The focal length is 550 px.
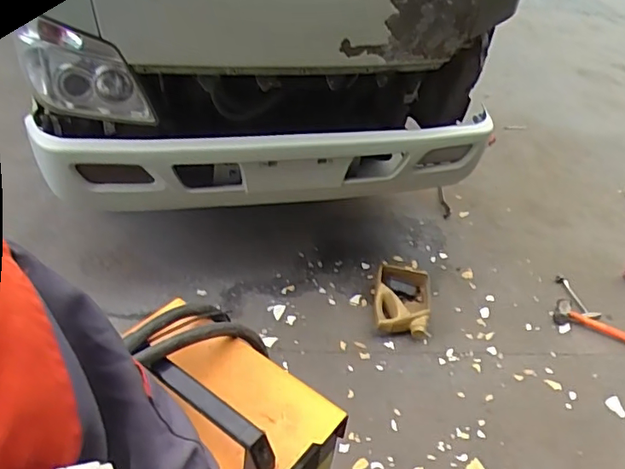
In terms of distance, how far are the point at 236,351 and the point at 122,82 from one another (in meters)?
1.083

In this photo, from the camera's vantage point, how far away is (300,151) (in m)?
1.780

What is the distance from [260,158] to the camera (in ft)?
5.761

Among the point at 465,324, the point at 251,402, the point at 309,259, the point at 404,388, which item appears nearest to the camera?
the point at 251,402

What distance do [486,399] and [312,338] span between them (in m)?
0.613

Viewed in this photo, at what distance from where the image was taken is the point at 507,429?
171.1 centimetres

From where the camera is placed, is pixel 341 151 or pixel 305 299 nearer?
pixel 341 151

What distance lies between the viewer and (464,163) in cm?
204.1

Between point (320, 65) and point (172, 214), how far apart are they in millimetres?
880

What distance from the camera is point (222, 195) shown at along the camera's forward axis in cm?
179.7

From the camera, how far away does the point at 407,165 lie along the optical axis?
6.560 feet

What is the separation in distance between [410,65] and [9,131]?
1.288m

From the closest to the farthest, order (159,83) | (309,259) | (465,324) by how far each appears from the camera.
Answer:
(159,83) < (465,324) < (309,259)

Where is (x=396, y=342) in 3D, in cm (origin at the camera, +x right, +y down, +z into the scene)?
(29.3, 37.8, 193.1)

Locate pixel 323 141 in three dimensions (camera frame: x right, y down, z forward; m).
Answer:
(0.036, -0.304, 1.790)

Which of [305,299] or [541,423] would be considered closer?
[541,423]

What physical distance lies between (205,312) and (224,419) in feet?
0.682

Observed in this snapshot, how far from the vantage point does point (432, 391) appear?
5.877 feet

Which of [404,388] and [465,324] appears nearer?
[404,388]

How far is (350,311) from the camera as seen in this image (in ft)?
6.679

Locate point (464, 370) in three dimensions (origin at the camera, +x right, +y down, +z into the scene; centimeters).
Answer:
(51.6, 46.3, 187.2)

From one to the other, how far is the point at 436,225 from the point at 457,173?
0.509 metres

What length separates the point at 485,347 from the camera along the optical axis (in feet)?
6.486
